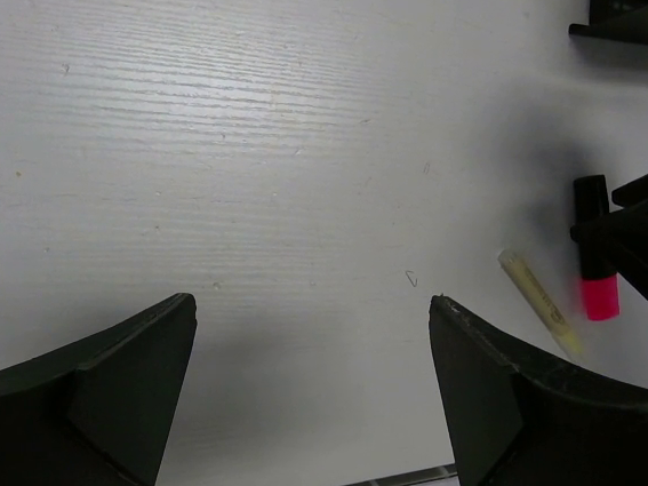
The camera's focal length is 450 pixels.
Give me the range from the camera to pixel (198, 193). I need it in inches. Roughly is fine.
9 inches
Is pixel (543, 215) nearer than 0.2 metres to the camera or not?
No
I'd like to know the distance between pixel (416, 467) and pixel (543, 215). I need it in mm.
195 millimetres
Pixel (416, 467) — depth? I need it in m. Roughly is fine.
0.30 metres
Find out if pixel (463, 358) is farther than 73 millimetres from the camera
Yes
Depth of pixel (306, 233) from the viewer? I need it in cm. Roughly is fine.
26 centimetres
